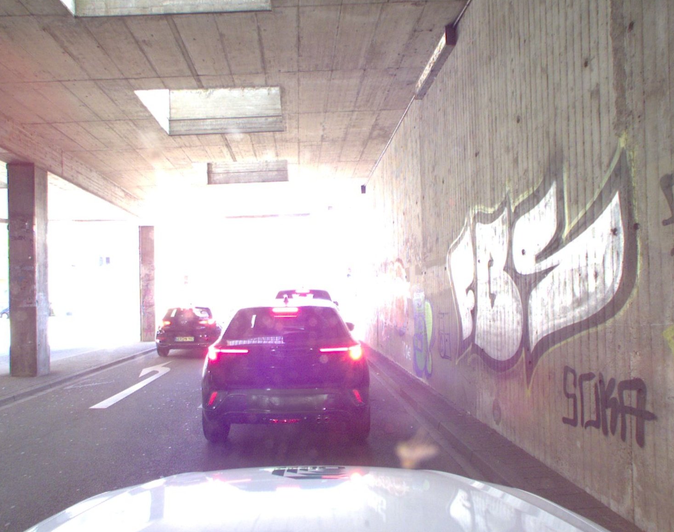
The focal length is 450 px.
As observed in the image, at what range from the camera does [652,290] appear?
275cm

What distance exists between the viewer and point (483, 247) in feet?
16.9

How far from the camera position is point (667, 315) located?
2.65 m

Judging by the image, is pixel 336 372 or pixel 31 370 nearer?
pixel 336 372

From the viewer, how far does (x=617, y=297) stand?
3.03 metres

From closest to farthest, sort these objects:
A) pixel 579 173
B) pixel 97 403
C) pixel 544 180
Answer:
pixel 579 173 → pixel 544 180 → pixel 97 403

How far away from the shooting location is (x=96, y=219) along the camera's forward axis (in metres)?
17.1

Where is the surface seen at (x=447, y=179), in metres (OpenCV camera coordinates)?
(1.47, -1.15, 6.35)

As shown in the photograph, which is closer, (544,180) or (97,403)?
(544,180)

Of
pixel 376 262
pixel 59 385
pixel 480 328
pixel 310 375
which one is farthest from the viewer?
pixel 376 262

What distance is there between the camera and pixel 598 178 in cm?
325

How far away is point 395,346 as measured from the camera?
9809 mm

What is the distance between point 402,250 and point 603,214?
5.99m

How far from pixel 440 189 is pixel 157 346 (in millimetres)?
10504

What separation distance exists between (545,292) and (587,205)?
83cm

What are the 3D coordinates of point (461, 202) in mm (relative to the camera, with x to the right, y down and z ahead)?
(1542, -773, 5861)

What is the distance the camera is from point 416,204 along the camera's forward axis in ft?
25.9

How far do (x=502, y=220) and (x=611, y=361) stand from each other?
1.97m

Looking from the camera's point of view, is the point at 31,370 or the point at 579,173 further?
the point at 31,370

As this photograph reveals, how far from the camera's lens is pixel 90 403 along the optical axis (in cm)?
630

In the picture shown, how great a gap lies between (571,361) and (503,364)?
116 cm

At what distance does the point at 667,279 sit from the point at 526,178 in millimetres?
1774

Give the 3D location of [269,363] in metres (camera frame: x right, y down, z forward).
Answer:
(-0.68, 0.95, 4.30)
